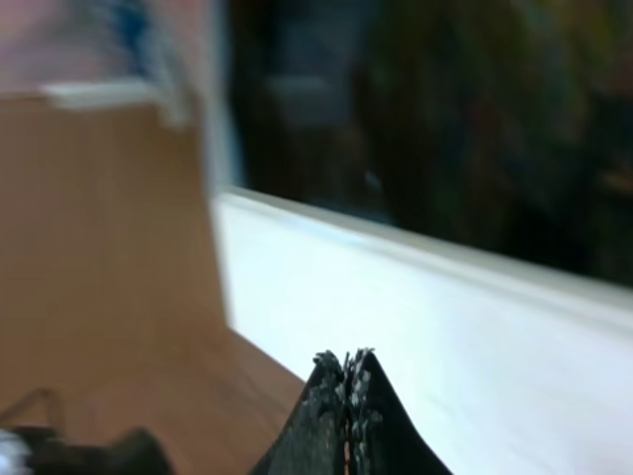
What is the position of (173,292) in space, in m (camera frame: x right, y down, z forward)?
(-0.333, 0.128, 1.021)

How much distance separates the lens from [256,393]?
35.91 inches

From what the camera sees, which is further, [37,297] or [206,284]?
[206,284]

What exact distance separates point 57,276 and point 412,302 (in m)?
0.69

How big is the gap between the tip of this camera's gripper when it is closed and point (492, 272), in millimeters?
502

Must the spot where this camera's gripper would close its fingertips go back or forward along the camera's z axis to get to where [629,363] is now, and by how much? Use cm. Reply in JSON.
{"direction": "forward", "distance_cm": 34.3}

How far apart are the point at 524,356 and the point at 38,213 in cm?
86.3

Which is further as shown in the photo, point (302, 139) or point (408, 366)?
point (302, 139)

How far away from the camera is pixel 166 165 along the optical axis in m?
0.96

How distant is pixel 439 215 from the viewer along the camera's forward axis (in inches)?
32.80

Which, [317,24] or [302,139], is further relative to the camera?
[302,139]

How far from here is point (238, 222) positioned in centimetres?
100.0

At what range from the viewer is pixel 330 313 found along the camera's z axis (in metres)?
0.81

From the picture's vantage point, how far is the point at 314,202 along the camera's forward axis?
1.04 metres

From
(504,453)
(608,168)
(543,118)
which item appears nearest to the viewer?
(504,453)

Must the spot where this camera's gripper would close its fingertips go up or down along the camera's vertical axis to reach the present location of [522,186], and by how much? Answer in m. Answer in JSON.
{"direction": "up", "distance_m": 0.122}

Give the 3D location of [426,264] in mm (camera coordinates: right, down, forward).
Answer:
(161, 39, 616)

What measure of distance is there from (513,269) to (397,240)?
18.3 centimetres

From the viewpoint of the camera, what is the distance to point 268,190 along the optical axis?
1133 mm

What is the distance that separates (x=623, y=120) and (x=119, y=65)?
99.7 centimetres

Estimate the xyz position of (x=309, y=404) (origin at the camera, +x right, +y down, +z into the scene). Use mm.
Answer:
(-1, 29, 76)

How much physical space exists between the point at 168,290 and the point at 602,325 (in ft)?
2.83

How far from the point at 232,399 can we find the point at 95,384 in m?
0.31

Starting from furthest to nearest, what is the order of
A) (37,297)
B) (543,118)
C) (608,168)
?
(37,297) → (543,118) → (608,168)

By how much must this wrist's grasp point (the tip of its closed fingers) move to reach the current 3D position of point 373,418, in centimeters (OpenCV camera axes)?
(0.4, -0.6, -2.8)

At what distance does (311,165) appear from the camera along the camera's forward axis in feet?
3.35

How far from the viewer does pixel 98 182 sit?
88.0cm
